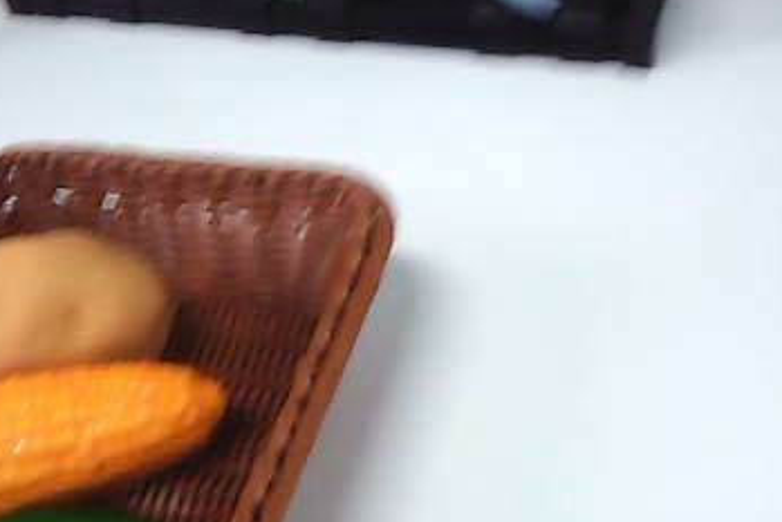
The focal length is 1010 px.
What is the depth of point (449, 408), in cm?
40.5
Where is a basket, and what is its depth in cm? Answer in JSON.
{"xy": [276, 274], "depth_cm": 42.3}
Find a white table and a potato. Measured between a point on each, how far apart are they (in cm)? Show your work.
White table: pixel (659, 476), depth: about 37.1 cm
Potato: pixel (41, 303), depth: about 35.9 cm
Gap across the image: about 23.2 cm
Depth gap = 37.1 - 35.9 = 1.2 cm
Distance = sqrt(gap across the image^2 + depth gap^2) = sqrt(23.2^2 + 1.2^2) = 23.2 cm
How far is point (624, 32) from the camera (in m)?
0.526
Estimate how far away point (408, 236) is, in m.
0.478
